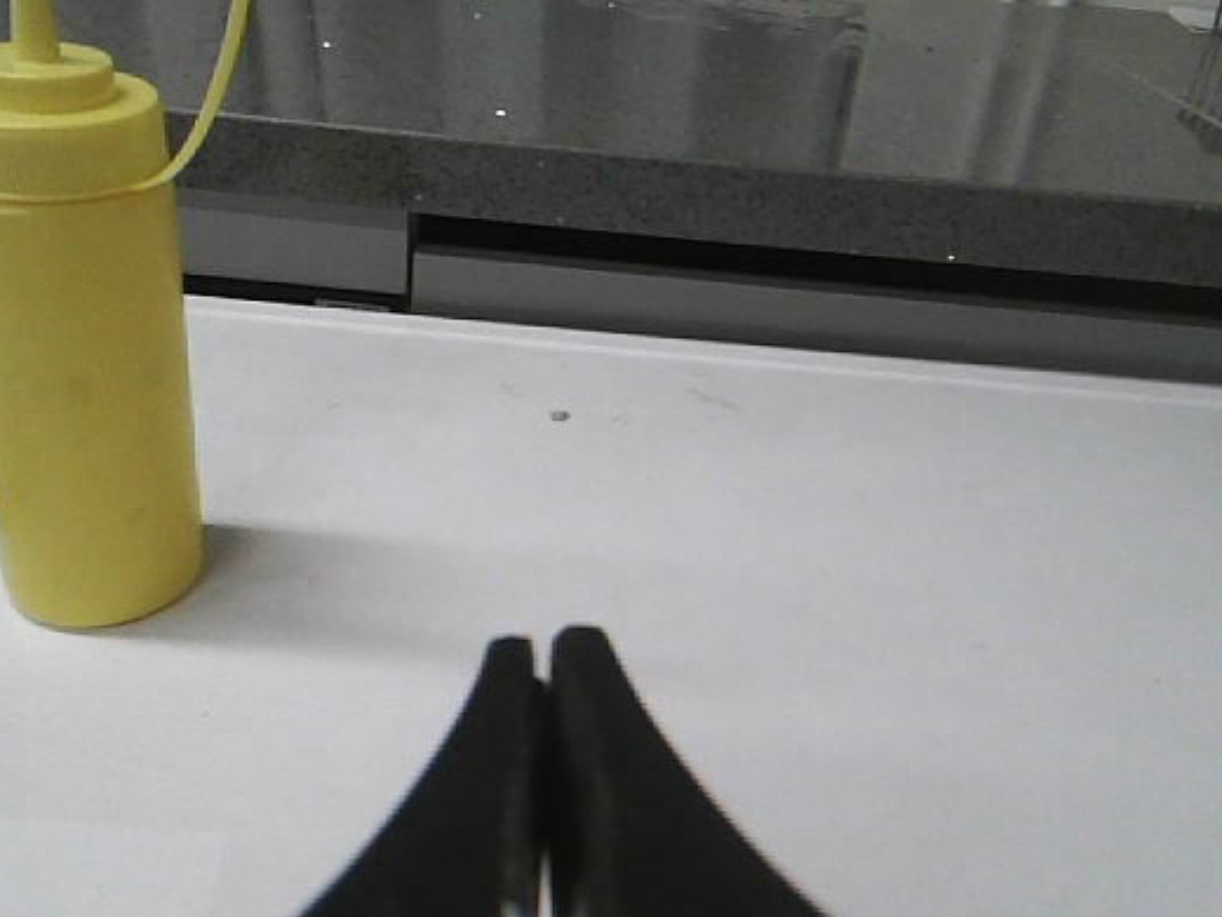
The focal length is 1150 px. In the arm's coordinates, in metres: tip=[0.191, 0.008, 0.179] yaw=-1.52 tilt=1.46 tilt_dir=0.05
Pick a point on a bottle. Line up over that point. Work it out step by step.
Bottle: at (48, 168)
Spot straight below the gripper: below the image
Error right in the image ≈ -0.132 m
Error up in the image ≈ 0.202 m
Image right, in the arm's axes = (cos(yaw), sin(yaw)) = (cos(-1.52), sin(-1.52)) = (0.051, -0.999)
Image up, in the arm's axes = (-sin(yaw), cos(yaw)) = (0.999, 0.051)
Move = error right × image right + error up × image up = -0.132 × (0.051, -0.999) + 0.202 × (0.999, 0.051) = (0.195, 0.142) m
Target = tip + move = (0.191, 0.008) + (0.195, 0.142) = (0.386, 0.150) m
Length of the move = √(0.195² + 0.142²) = 0.241 m
Lined up before moving (within 0.02 m)? 0.241 ≥ 0.02, so no
